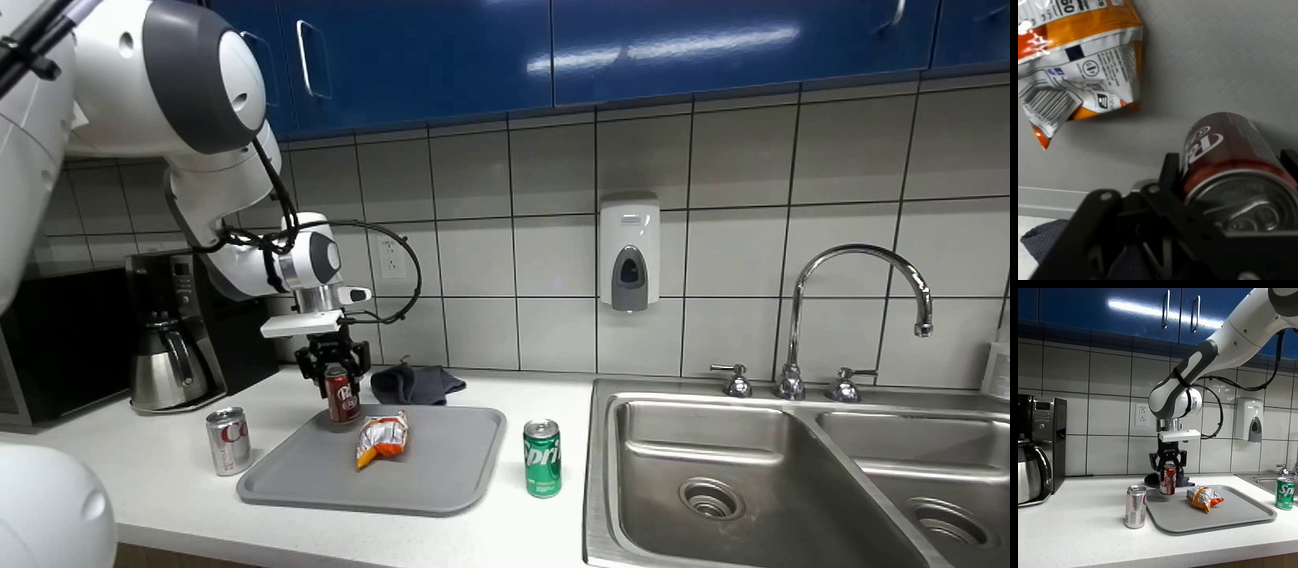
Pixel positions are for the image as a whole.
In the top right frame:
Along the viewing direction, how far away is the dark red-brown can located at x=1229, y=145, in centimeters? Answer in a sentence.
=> Relative to the camera, the dark red-brown can located at x=1229, y=145 sits at a depth of 14.2cm.
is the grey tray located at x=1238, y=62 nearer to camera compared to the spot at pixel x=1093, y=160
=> yes
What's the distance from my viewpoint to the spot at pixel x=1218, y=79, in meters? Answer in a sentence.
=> The spot at pixel x=1218, y=79 appears at a camera distance of 0.227m.
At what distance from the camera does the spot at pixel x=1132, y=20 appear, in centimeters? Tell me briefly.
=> The spot at pixel x=1132, y=20 sits 19.7cm from the camera.
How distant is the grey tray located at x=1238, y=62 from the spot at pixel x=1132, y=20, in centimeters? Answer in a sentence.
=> The spot at pixel x=1132, y=20 and the grey tray located at x=1238, y=62 are 8.4cm apart.
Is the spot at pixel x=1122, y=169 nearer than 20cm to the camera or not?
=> no
